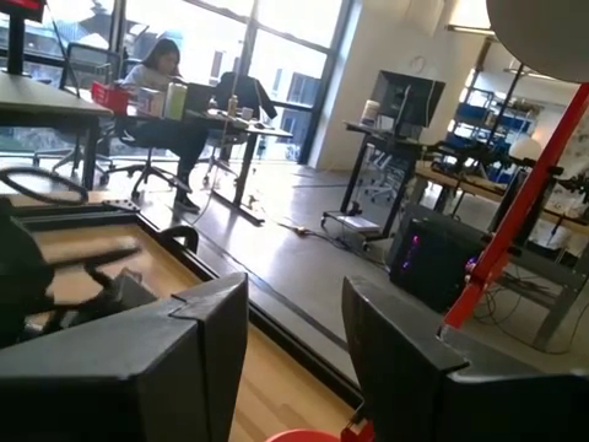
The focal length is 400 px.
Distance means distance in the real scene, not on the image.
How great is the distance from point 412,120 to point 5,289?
334.6 cm

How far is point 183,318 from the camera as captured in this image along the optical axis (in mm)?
68

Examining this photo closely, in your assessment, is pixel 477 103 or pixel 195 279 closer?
pixel 195 279

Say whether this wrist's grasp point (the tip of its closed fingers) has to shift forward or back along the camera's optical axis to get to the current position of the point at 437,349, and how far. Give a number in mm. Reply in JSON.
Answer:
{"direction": "back", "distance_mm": 43}

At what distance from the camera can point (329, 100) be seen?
530.3 centimetres

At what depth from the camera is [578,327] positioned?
319.8 cm

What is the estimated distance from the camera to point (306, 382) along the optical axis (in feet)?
1.74

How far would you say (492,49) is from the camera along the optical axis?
211.72 inches

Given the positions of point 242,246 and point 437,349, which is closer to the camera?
point 437,349

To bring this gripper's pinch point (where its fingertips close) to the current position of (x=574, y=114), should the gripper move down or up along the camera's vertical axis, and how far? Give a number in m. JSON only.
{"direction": "up", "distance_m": 0.108}

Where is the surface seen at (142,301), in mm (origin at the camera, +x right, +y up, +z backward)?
(-105, -56, -267)

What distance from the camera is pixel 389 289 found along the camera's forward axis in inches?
119.30

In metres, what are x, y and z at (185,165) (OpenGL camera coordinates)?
(-0.873, 0.447, -3.130)

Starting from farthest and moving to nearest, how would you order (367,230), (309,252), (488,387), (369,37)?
(369,37) → (367,230) → (309,252) → (488,387)

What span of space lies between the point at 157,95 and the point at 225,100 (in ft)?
2.83

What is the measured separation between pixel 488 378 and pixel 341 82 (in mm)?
5475

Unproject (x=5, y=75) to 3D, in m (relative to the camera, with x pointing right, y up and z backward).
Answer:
(-0.976, 0.492, -1.258)

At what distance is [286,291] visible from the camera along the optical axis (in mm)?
2520

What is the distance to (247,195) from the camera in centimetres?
395.6

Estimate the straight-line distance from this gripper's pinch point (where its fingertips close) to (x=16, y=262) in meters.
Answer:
0.18

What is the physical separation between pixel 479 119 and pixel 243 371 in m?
5.56

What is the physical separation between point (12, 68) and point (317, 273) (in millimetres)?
2162

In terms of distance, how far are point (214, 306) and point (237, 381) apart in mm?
19

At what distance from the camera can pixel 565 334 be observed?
301.5 centimetres

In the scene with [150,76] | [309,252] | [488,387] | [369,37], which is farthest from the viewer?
[369,37]

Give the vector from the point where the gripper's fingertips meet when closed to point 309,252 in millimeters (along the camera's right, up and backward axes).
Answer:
(113, -232, -3108)

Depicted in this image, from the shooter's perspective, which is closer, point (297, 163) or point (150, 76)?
point (150, 76)
